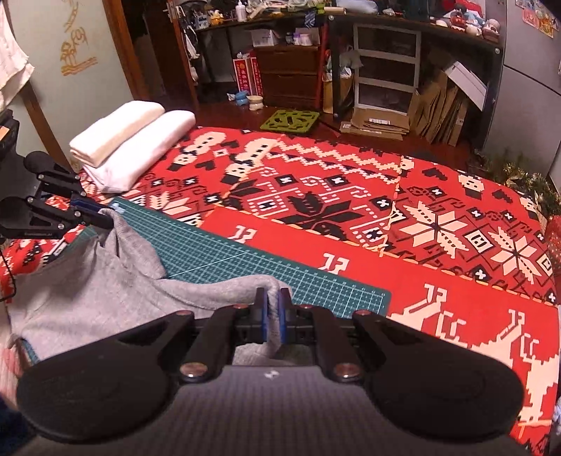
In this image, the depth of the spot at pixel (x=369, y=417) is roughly 4 cm.
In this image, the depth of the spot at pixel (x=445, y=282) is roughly 23 cm.
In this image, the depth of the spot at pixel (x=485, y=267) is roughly 23 cm.
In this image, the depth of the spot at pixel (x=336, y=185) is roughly 36 cm.
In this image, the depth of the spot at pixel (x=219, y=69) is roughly 223 cm.
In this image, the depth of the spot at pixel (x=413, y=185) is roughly 34 cm.
